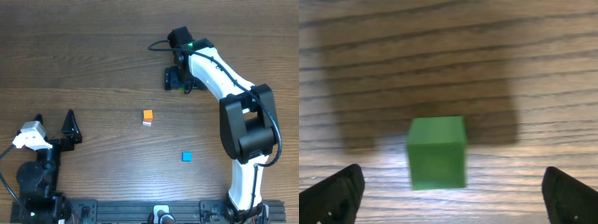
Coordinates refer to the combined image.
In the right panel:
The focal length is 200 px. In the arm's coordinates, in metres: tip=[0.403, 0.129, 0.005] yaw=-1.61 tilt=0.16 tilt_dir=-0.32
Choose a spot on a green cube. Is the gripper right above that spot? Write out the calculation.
Green cube: at (435, 152)
Spot straight below the gripper: (452, 176)
Error right in the image ≈ -0.008 m
Error up in the image ≈ 0.017 m
Image right, in the arm's axes = (cos(yaw), sin(yaw)) = (cos(-1.61), sin(-1.61)) = (-0.039, -0.999)
Image up, in the arm's axes = (-sin(yaw), cos(yaw)) = (0.999, -0.039)
Move = error right × image right + error up × image up = -0.008 × (-0.039, -0.999) + 0.017 × (0.999, -0.039) = (0.017, 0.007) m
Goal = tip + move = (0.403, 0.129) + (0.017, 0.007) = (0.420, 0.136) m
Distance to move = √(0.017² + 0.007²) = 0.018 m
Lined up (within 0.02 m)? 0.018 < 0.02, so yes
